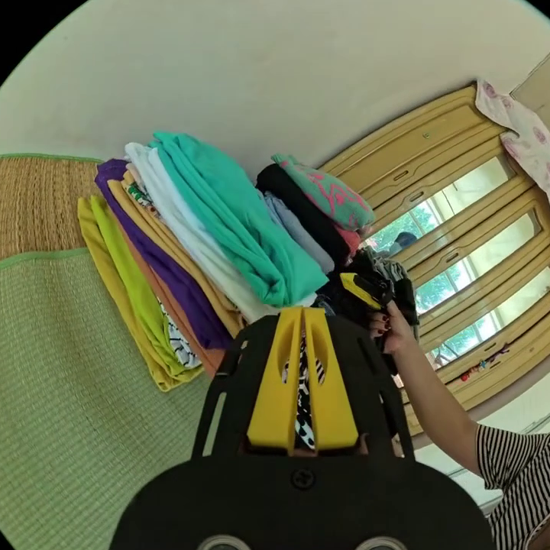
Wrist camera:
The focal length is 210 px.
Report the depth value at the spot at (470, 238). A rough figure will do.
~88 cm
By how much does the camera's distance to the spot at (391, 204) exceed its distance to the spot at (160, 259)? A rough figure will do.
~75 cm
Work out how far the spot at (391, 204) is from the spot at (359, 186). A rough figure will do.
~19 cm
Estimate how far from the lens the spot at (401, 156) is. A rough figure will do.
~95 cm
Depth difference? the spot at (359, 186) vs. the spot at (171, 254). A rough figure will do.
~81 cm
How far is the spot at (401, 156) to the spot at (160, 259)? A rough figure will do.
~124 cm
In this picture, how far from the camera is the spot at (393, 473)? A rough figure will do.
~3 cm
